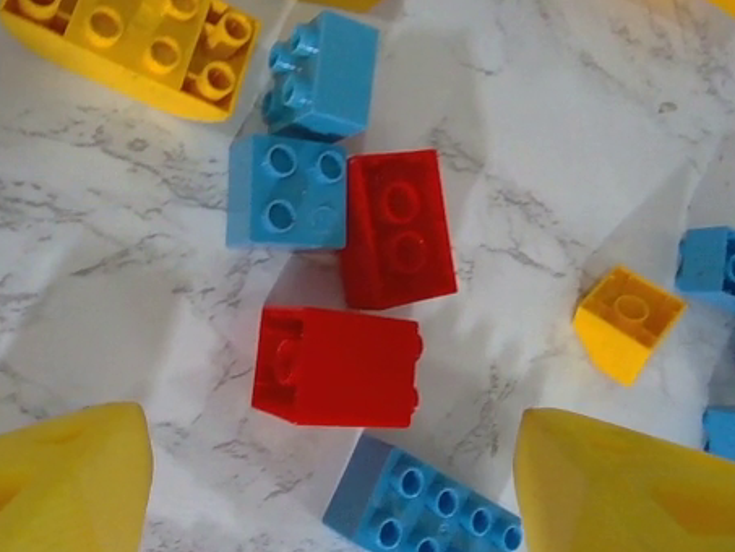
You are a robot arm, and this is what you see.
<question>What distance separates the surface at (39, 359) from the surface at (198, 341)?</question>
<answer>4.4 cm</answer>
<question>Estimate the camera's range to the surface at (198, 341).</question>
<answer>18.8 cm</answer>
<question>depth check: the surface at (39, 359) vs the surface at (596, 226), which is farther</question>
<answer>the surface at (596, 226)</answer>
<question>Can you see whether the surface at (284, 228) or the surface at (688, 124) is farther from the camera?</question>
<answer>the surface at (688, 124)</answer>
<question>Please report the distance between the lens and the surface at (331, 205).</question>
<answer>19.2 cm</answer>
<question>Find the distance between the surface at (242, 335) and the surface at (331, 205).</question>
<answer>4.9 cm</answer>
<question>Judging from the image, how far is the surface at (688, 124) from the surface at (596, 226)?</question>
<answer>9.1 cm</answer>
